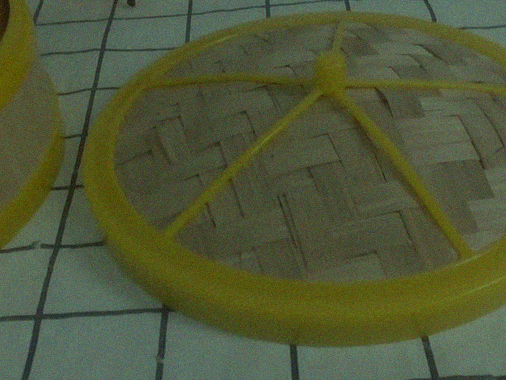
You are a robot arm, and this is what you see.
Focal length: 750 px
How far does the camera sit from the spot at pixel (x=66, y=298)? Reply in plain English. Roughly 290 millimetres from the viewpoint.
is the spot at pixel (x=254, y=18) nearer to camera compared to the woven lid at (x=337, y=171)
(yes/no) No
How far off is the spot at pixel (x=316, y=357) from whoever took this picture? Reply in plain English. I'd estimate 259 millimetres.
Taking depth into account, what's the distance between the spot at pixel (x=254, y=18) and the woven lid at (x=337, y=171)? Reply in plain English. Close to 186 millimetres.
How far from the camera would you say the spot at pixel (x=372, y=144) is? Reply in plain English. Looks like 299 millimetres.
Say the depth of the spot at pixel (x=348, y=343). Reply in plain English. 260 millimetres or so.
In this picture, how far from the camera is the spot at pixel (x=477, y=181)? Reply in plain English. About 289 millimetres from the camera.
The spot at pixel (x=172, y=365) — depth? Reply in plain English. It's about 262 millimetres away.
